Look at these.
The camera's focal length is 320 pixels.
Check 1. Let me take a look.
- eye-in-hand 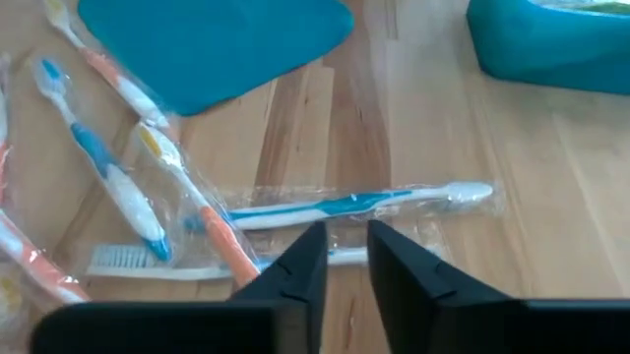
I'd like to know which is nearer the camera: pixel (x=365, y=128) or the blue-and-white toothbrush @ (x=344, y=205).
blue-and-white toothbrush @ (x=344, y=205)
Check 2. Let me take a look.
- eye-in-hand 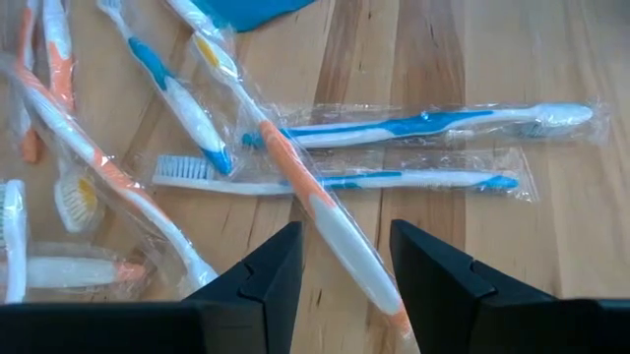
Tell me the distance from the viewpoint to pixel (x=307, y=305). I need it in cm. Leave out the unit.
14.5
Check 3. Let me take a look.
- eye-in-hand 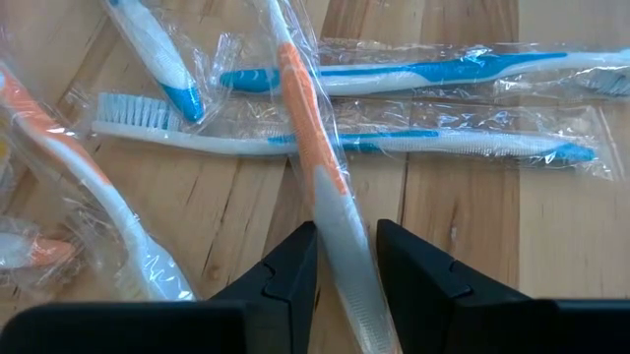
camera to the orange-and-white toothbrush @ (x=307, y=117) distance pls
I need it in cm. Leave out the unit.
10.7
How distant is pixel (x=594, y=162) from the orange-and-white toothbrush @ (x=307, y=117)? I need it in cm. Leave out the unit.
11.1
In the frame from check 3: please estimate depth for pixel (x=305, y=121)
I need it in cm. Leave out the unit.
10.7
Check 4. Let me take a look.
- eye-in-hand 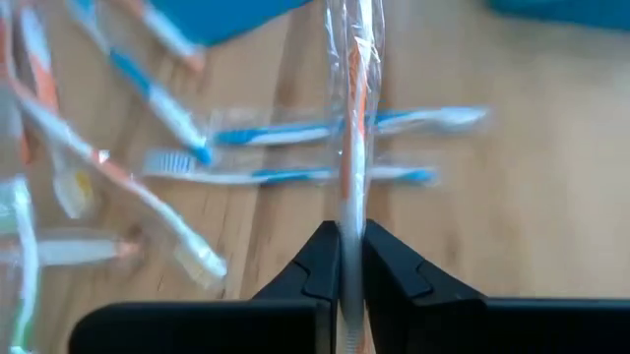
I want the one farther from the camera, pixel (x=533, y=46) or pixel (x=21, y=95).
pixel (x=533, y=46)
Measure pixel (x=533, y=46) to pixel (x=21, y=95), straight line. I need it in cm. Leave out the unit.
38.9
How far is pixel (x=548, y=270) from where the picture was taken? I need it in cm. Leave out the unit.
20.1
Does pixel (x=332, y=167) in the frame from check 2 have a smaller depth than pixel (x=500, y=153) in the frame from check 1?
yes
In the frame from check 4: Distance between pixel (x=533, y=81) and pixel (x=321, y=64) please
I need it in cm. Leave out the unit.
17.4
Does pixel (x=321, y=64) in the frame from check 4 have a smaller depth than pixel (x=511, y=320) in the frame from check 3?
no
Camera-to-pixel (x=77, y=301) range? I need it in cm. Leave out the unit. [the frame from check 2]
14.4
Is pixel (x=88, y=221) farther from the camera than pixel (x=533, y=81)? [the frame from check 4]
no
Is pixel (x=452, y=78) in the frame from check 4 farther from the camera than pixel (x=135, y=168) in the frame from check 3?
yes
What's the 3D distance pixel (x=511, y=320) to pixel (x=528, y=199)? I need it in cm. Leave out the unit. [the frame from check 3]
9.1
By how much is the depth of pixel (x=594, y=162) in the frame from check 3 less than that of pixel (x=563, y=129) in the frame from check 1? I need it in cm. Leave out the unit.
12.7
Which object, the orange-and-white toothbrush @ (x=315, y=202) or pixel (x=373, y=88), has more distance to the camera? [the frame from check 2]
pixel (x=373, y=88)
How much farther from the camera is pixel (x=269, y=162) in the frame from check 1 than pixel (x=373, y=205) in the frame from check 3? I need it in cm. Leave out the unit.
9.5
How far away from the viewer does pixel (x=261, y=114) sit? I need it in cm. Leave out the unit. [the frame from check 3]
12.2
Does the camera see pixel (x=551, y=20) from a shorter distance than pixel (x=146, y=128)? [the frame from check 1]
no
